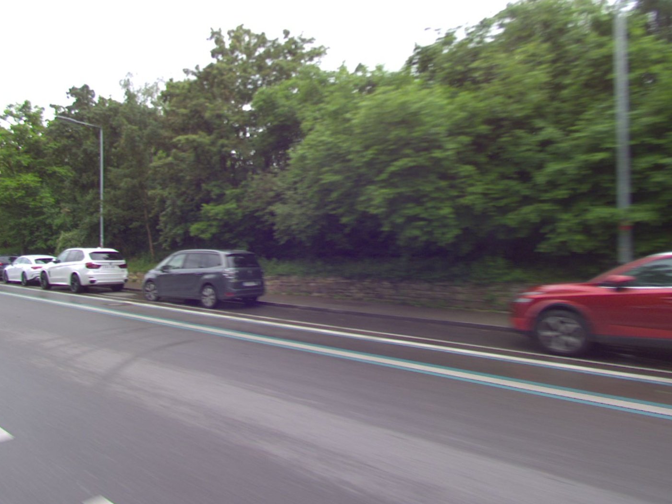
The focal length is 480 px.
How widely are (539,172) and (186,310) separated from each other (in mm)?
9977

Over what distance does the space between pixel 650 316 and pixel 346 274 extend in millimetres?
9210

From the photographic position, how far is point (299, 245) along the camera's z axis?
59.6ft

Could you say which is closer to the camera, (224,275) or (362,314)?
(362,314)

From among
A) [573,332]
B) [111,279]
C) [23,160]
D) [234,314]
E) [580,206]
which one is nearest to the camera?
[573,332]

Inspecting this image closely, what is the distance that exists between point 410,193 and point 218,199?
39.1 ft

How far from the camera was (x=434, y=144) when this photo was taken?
11.3m

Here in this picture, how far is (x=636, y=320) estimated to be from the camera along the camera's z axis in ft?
23.8

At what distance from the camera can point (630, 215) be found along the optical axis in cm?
1046

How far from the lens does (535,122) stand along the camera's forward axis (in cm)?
1263

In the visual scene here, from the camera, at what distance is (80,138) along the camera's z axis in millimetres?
24900

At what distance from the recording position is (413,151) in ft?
36.5

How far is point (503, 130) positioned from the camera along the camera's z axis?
12.8 metres

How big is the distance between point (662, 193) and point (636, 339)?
4693mm

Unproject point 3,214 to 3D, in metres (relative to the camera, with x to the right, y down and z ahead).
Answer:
(-23.21, -2.54, 31.30)

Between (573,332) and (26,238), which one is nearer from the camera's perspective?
(573,332)

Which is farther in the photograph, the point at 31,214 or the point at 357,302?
the point at 31,214

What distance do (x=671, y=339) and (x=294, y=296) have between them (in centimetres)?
1057

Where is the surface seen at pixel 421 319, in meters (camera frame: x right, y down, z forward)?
(1.95, 1.51, 11.32)

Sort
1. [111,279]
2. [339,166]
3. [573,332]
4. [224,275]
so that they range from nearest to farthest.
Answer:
[573,332] < [224,275] < [339,166] < [111,279]

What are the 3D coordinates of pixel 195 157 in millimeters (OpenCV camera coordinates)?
(-5870, -3839, 19440)

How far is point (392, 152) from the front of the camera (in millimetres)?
11612

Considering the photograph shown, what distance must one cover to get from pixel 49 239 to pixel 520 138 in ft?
99.4
